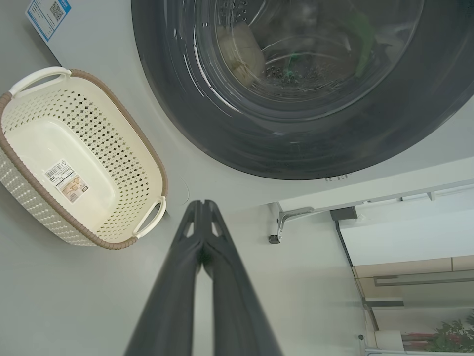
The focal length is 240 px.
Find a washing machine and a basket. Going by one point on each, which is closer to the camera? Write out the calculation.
Washing machine: at (324, 104), depth ≈ 39.2 cm
Basket: at (74, 161), depth ≈ 51.6 cm
Depths: 39.2 < 51.6
Closer to the camera: washing machine
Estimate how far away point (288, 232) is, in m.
1.591
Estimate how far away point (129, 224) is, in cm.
46.3
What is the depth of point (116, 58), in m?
0.458
